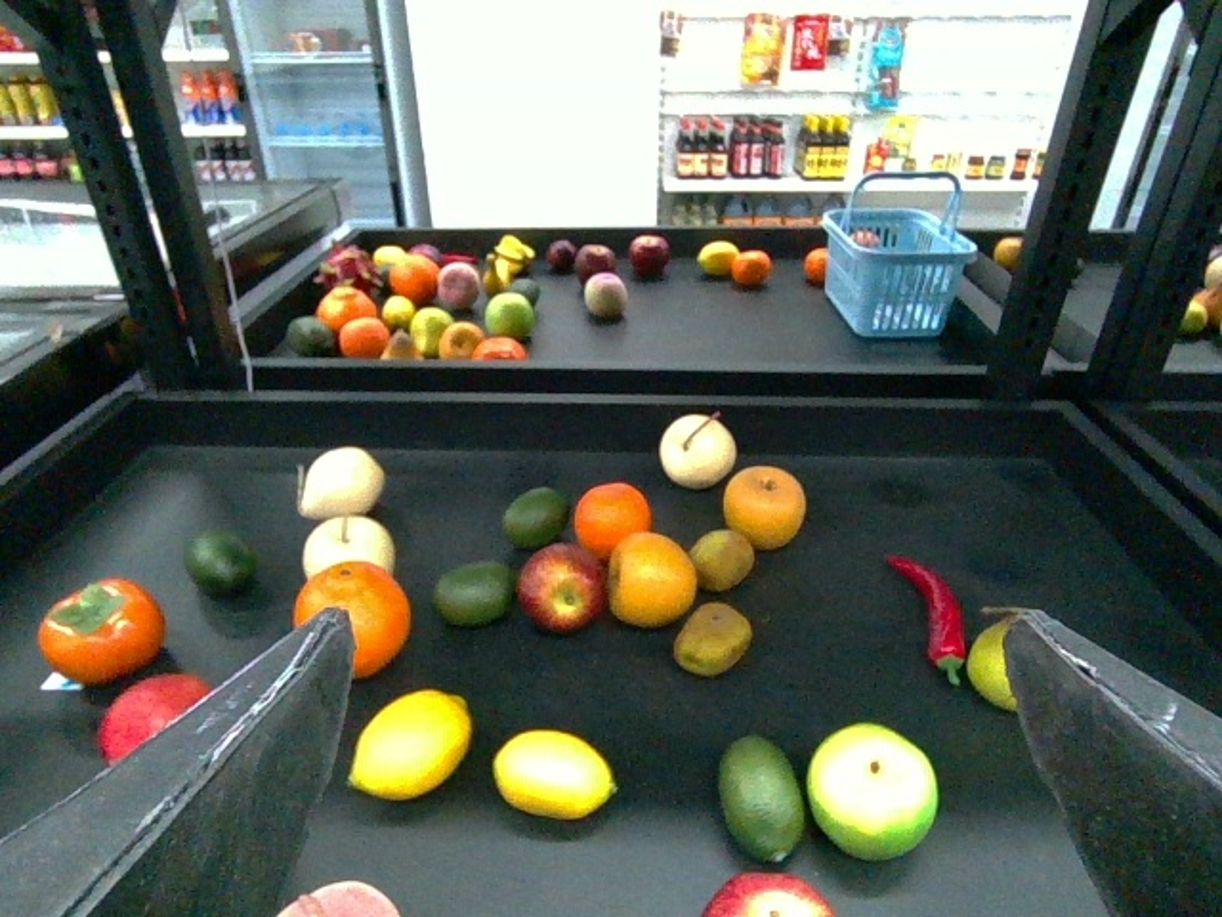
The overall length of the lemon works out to 8.5 cm.
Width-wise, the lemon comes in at 5.8 cm.
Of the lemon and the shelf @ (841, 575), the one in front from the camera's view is the lemon.
